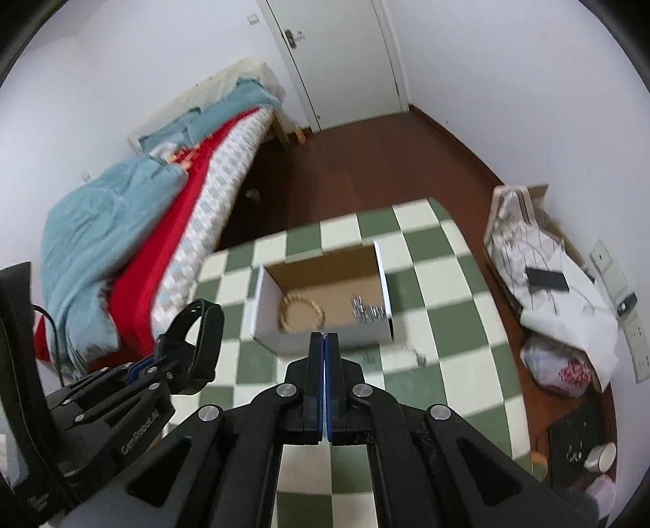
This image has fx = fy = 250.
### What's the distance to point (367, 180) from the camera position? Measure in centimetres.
Close to 135.0 cm.

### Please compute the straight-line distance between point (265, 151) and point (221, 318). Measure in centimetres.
Roughly 238.8 cm in a straight line.

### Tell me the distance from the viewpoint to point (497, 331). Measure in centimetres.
Close to 28.4 cm.

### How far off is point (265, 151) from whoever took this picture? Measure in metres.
That's 2.152 m.

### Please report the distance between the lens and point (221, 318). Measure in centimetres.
The camera is 16.1 cm from point (221, 318).

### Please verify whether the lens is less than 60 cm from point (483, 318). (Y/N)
Y.

